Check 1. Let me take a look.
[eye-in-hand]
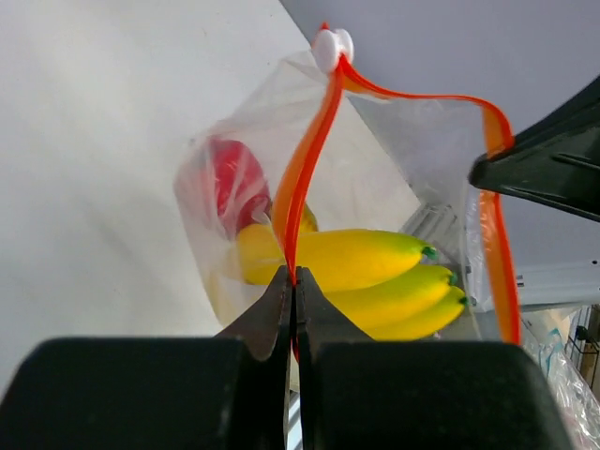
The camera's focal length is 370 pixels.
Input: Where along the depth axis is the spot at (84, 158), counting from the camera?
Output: around 43 cm
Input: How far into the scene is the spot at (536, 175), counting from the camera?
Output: around 18 cm
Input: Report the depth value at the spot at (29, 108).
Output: around 42 cm
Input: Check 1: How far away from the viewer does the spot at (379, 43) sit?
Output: around 73 cm
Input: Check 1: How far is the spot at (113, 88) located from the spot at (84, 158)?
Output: around 11 cm
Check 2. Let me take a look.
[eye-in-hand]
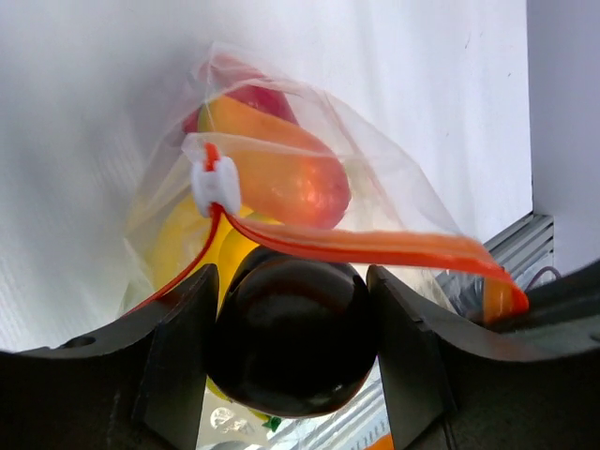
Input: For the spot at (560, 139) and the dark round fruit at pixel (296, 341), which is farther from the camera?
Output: the spot at (560, 139)
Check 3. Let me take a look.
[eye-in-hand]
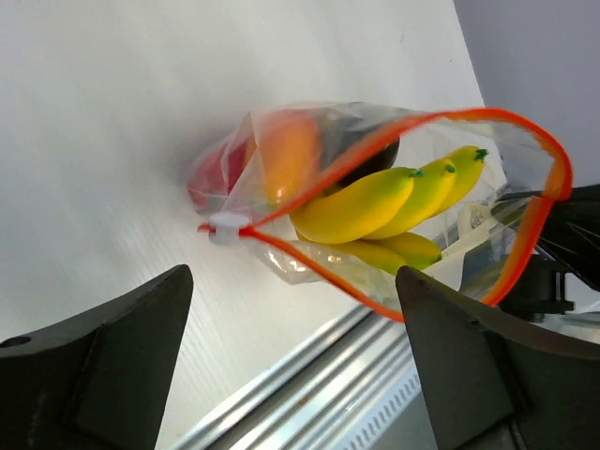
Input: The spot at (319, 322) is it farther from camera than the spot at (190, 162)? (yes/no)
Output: yes
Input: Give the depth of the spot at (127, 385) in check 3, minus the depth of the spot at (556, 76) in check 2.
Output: -53 cm
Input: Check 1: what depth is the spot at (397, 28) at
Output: around 69 cm
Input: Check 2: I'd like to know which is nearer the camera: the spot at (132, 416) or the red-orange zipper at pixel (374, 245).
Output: the spot at (132, 416)
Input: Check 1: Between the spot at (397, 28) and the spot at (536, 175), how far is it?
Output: around 63 cm
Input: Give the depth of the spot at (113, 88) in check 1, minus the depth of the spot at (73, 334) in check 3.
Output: 40 cm
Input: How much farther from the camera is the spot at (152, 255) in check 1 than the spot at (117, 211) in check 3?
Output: 13 cm
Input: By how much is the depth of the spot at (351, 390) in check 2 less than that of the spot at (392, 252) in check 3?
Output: 12 cm
